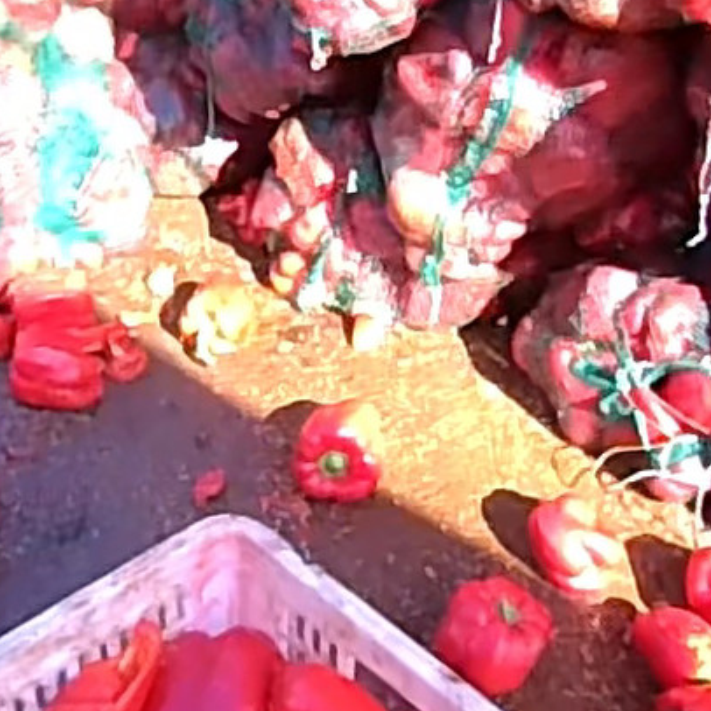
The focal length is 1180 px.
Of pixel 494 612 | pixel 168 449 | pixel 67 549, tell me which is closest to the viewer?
pixel 494 612

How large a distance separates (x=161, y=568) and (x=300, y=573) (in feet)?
0.318

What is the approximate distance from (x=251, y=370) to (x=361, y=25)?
45.1 centimetres

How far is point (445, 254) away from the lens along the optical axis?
1.369 meters

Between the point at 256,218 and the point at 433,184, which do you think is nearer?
the point at 433,184

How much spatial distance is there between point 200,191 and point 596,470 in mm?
772

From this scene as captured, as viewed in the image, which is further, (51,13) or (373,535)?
(51,13)

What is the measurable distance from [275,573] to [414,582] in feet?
1.226

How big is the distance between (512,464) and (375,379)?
0.688 feet

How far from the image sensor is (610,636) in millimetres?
1146

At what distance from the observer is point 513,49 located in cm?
116.6

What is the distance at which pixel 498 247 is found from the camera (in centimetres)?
137.4

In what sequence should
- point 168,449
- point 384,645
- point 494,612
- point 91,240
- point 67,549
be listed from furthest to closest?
point 91,240 > point 168,449 > point 67,549 > point 494,612 > point 384,645

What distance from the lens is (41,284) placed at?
1.457 meters

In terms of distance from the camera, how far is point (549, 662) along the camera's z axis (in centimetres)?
111.5

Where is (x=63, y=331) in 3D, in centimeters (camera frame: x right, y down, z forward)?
(-34.9, -2.8, 141.6)

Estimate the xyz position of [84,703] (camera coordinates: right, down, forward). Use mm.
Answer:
(-176, 226, 773)

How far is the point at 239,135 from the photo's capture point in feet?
5.565

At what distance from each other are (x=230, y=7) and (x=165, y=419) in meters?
0.555

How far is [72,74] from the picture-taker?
1.662m

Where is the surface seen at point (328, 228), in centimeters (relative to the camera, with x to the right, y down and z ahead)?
(-3.5, -16.2, 149.9)

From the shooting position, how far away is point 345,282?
150.5 centimetres

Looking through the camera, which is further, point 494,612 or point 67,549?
point 67,549
